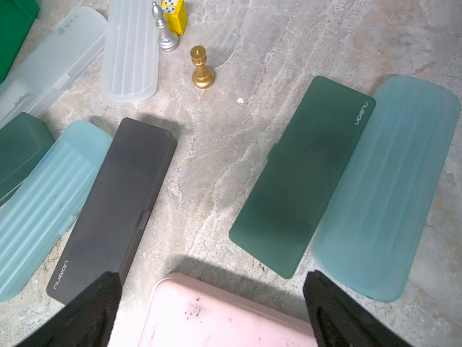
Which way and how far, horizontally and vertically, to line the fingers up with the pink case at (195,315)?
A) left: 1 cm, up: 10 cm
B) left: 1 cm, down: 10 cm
B
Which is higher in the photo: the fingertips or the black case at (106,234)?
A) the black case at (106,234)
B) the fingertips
A
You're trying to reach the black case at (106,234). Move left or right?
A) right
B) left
B
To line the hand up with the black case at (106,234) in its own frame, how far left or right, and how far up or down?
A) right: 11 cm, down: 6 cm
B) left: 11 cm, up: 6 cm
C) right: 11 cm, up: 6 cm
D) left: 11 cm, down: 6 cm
D
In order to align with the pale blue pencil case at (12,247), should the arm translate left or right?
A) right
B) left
B
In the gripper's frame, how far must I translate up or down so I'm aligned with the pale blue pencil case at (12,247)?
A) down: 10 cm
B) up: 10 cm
A
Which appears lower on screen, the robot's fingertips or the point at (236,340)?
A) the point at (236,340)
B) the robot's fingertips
A
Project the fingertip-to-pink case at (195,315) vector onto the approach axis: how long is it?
4 cm
